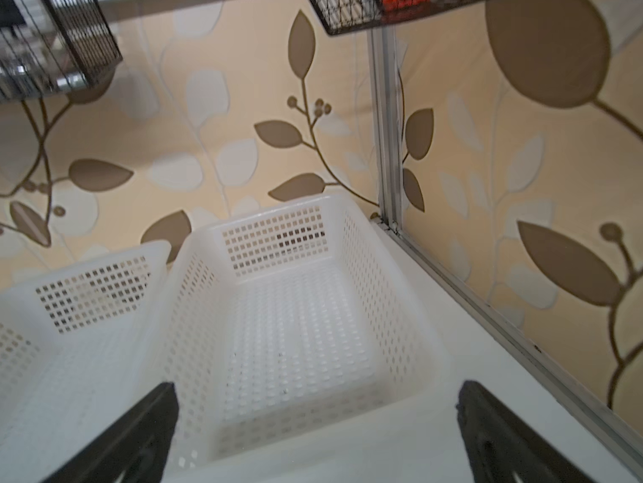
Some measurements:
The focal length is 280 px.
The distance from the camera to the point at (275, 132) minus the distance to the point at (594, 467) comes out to 0.259 m.
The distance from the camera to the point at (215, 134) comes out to 0.458 m.
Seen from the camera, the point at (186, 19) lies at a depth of 0.383 m.
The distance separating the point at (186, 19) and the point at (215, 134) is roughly 0.144 m.
